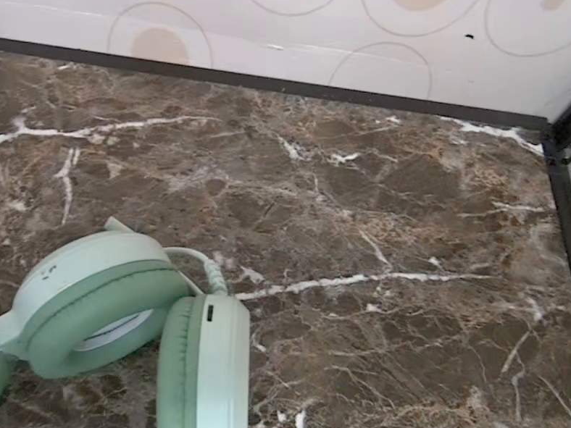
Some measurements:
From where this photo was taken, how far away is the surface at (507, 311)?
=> 40.0 centimeters
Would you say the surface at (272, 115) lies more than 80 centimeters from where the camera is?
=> no
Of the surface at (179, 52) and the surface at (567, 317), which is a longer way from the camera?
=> the surface at (179, 52)
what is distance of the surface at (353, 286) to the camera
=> 38.8 centimeters
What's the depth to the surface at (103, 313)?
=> 24.9 centimeters
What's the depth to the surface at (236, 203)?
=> 40.7 centimeters
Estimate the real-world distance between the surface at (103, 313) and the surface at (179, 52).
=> 31.6 centimeters
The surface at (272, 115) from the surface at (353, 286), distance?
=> 17.0 centimeters
